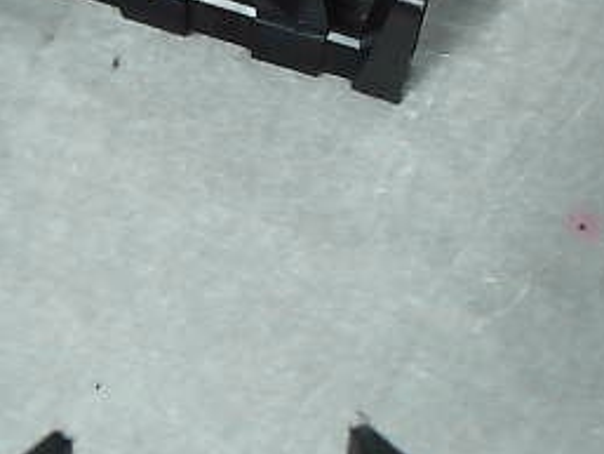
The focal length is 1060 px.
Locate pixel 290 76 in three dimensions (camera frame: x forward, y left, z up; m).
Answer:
(0.352, 0.004, 0.050)

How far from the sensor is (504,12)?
0.356m

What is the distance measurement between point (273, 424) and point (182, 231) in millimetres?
68

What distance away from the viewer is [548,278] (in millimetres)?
340

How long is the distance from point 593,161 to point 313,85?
3.62 inches

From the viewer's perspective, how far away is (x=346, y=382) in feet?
1.097

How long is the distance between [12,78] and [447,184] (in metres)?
0.149

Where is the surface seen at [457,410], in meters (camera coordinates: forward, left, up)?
(0.333, -0.047, -0.056)

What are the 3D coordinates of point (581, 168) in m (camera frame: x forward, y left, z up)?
(0.347, -0.088, 0.019)

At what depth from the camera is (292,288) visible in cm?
34.0

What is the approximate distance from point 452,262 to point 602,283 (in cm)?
4.6

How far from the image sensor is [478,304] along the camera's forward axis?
13.34 inches

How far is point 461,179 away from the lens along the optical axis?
1.136 ft

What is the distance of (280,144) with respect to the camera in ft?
1.143

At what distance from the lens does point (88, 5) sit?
0.357m

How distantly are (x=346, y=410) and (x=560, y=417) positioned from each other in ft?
0.211

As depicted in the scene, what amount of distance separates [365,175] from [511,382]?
7.9cm

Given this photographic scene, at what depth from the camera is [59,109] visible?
35.1cm
